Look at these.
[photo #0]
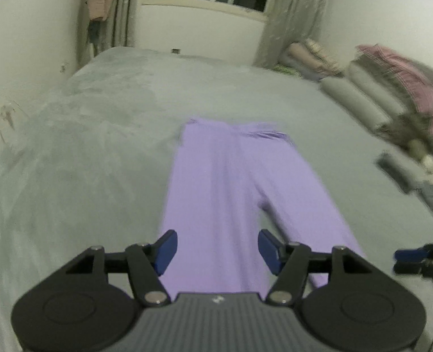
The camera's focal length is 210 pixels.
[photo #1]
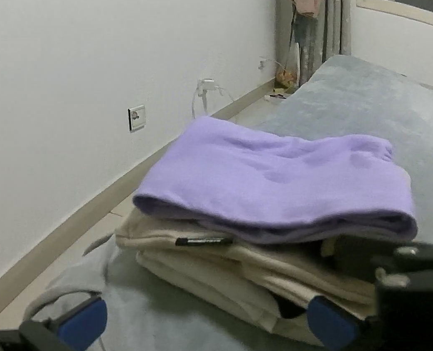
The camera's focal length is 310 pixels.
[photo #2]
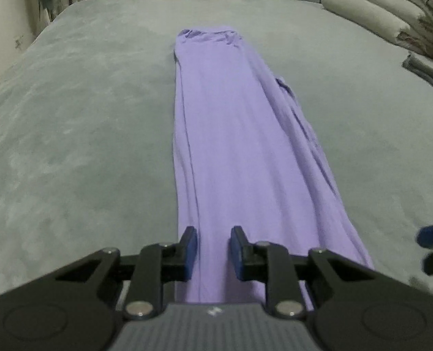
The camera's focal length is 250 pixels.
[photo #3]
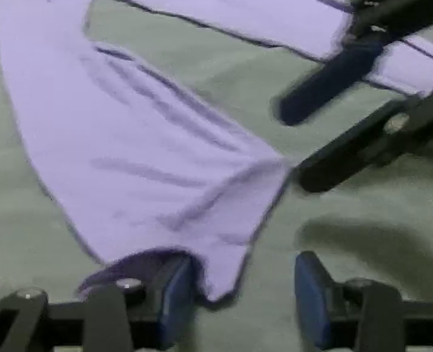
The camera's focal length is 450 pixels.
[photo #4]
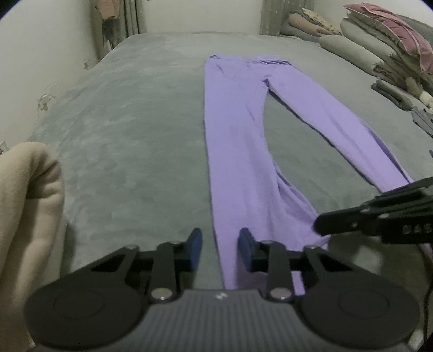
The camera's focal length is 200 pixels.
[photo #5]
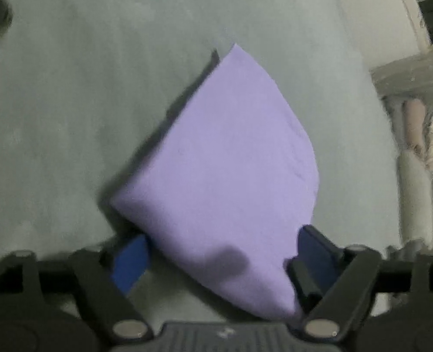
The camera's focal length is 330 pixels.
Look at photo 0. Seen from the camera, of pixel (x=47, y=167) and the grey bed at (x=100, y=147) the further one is the grey bed at (x=100, y=147).
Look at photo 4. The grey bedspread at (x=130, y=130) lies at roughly two hundred sixty-seven millimetres from the camera.
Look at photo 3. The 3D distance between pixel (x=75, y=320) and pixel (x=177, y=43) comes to three hundred two millimetres.
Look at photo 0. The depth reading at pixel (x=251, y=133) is four hundred ninety millimetres.
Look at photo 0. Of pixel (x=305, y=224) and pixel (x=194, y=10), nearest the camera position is pixel (x=305, y=224).
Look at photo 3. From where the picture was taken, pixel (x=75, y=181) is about two hundred forty-one millimetres away.
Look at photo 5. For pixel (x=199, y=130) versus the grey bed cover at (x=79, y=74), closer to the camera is the grey bed cover at (x=79, y=74).
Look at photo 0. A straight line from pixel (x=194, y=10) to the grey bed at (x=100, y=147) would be two thousand two hundred fifty-four millimetres long.
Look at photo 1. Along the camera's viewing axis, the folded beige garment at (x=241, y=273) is two hundred nine millimetres out.
